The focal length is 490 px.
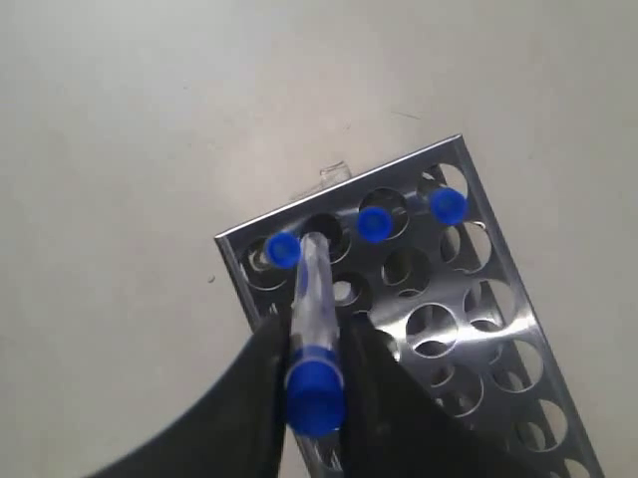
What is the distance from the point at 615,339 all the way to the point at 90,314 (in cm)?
30.2

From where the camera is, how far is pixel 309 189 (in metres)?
0.282

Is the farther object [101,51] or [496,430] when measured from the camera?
[101,51]

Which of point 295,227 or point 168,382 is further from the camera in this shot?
point 168,382

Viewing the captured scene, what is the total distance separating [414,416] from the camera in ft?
0.245

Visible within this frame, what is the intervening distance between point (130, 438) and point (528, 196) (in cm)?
26.5

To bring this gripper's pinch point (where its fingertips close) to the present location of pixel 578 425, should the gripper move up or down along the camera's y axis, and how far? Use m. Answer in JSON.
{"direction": "down", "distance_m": 0.052}

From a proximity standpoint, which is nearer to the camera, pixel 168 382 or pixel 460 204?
pixel 460 204

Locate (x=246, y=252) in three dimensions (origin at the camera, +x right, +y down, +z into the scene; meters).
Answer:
(-0.028, 0.014, 0.197)

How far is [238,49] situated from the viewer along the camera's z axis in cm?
28.4

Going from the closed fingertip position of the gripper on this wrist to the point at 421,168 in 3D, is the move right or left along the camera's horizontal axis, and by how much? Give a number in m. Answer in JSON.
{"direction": "right", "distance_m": 0.043}

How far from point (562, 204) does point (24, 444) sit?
0.333m

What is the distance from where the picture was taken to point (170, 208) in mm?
279

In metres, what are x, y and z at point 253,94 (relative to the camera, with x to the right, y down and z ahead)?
(-0.037, -0.072, 0.283)

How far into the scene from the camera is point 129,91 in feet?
0.921

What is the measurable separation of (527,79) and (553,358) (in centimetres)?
16.8

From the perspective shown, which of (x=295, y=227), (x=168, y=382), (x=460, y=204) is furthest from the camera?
(x=168, y=382)

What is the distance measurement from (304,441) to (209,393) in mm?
135

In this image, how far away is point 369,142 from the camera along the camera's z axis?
0.285m

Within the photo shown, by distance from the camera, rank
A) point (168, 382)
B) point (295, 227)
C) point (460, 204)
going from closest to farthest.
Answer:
point (460, 204)
point (295, 227)
point (168, 382)

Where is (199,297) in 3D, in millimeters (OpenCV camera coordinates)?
(-67, 45, 279)

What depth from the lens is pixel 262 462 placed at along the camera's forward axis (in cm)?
6.3

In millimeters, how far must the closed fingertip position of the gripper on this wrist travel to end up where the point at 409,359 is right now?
93

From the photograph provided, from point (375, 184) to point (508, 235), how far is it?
12.9 centimetres

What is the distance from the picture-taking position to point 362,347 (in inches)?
3.86

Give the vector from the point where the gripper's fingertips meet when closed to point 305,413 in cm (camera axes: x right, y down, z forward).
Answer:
(-0.2, 0.6, -2.4)

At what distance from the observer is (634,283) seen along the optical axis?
0.292 metres
